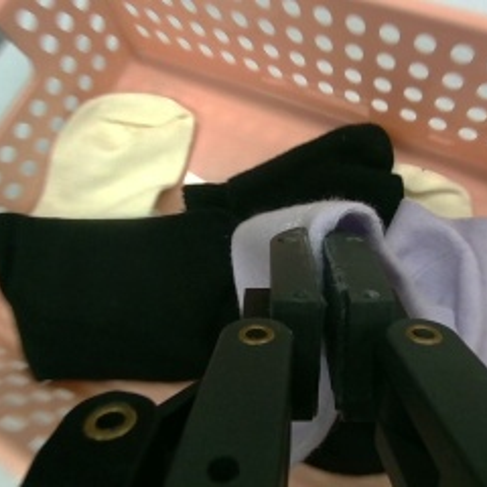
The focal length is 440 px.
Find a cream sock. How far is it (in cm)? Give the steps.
Pixel: (114, 153)
Edges: (51, 154), (187, 157)
Span in pixels = sqrt((187 - 51)^2 + (157 - 154)^2) = 136 px
Physical span: about 7.8 cm
Distance from the camera = focal length * physical span / span in pixels = 440 * 7.8 / 136 = 25.2 cm
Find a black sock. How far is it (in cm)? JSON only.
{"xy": [114, 291], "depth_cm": 21.1}
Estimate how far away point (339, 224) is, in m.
0.124
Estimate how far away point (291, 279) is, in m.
0.087
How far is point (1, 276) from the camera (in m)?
0.218
